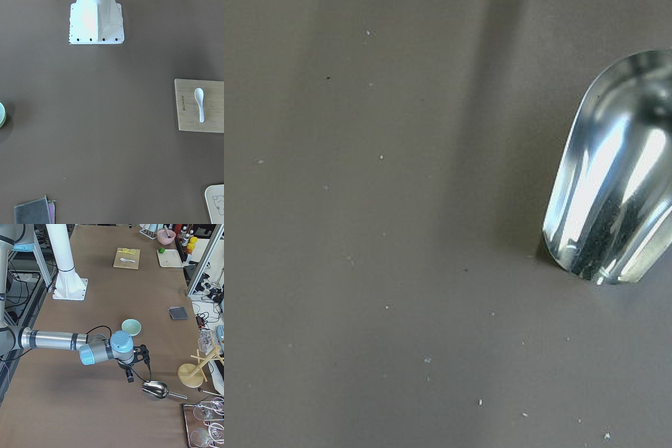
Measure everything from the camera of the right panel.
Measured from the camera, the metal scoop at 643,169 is 32 cm away.
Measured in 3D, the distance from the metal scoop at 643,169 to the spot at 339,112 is 21 cm.
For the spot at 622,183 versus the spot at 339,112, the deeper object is the spot at 339,112.
